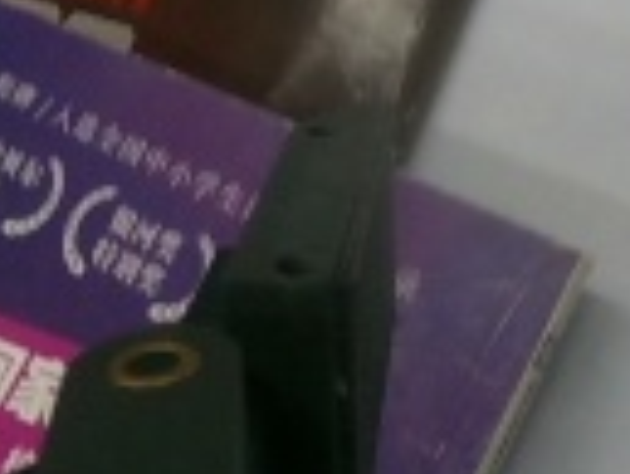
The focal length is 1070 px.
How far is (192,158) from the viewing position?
16.6cm

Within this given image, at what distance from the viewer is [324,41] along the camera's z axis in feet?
0.587

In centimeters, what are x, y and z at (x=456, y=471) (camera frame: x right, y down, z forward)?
(1.8, 2.9, 13.7)

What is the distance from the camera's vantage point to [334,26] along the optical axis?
7.03 inches

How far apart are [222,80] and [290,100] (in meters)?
0.014

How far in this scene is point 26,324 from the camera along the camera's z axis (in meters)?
0.172

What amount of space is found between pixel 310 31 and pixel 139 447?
0.125 meters

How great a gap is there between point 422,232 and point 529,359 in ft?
0.075

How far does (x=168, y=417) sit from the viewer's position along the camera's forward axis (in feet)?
0.220

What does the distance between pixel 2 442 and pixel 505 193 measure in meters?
0.083

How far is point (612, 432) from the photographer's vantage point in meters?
0.147

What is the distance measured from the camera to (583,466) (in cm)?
14.8

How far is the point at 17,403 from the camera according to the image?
169mm

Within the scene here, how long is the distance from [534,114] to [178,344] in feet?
0.339

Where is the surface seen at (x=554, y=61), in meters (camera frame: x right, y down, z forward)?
(0.038, -0.028, 0.165)

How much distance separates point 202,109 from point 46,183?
0.095 ft

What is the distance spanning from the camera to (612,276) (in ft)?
0.501

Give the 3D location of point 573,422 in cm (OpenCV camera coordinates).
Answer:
(3.7, 2.6, 15.0)
